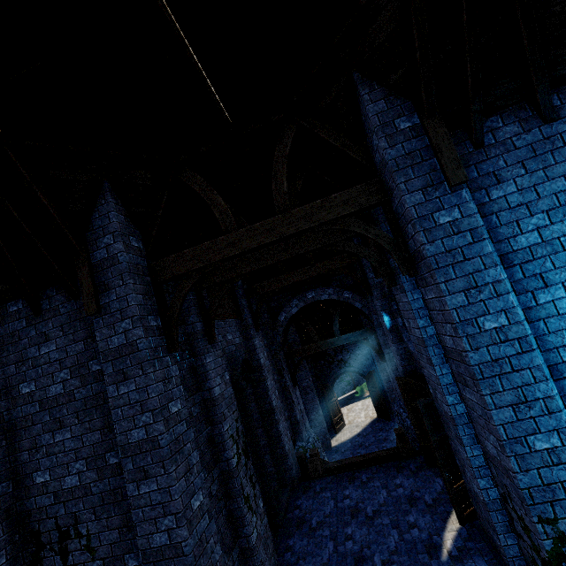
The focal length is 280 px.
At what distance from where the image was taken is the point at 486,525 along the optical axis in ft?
17.5

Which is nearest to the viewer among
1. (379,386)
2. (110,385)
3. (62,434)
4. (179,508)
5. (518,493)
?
(518,493)

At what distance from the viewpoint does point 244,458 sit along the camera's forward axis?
6.49m

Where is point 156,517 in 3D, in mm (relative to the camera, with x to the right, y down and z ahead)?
(-1871, 3461, 4172)

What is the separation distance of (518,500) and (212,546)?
4.44 m

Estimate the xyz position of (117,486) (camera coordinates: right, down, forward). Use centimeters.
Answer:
(-272, 334, 464)

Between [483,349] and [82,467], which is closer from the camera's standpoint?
[483,349]

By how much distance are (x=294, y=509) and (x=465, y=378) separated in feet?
23.7

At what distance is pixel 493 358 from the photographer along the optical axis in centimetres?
357

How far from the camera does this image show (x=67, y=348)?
508cm

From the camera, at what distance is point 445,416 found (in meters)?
5.67

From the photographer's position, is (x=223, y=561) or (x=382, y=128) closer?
(x=382, y=128)

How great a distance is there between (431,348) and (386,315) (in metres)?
3.87

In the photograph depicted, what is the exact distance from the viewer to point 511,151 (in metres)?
4.04

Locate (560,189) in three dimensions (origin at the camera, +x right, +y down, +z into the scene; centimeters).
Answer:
(379, -128, 387)

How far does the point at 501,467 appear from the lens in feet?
12.1

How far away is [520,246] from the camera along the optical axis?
3895 millimetres

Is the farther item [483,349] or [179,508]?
[179,508]

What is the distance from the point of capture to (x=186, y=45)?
352 centimetres

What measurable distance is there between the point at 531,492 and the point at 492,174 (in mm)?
4090

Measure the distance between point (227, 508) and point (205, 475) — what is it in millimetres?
1031

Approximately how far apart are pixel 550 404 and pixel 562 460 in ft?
2.07

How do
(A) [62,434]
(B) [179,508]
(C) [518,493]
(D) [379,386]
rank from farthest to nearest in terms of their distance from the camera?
(D) [379,386] → (A) [62,434] → (B) [179,508] → (C) [518,493]
